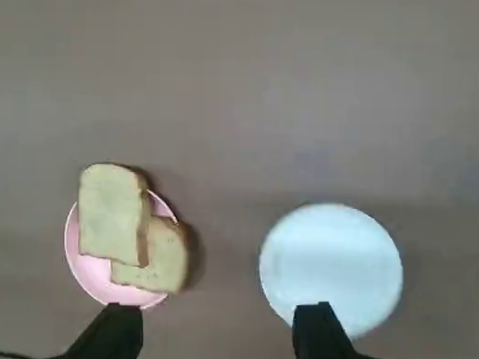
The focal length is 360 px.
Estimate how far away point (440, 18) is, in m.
0.432
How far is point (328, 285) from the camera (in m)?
0.479
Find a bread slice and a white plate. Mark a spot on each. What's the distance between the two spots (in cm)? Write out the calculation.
Bread slice: at (113, 199), depth ≈ 50.8 cm
White plate: at (327, 252), depth ≈ 47.5 cm
Offset across the image ≈ 30.4 cm
Depth offset = 50.8 − 47.5 = 3.3 cm
Total distance = √(offset across the image² + depth offset²) = √(30.4² + 3.3²) = 30.6 cm
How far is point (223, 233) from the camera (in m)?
0.526
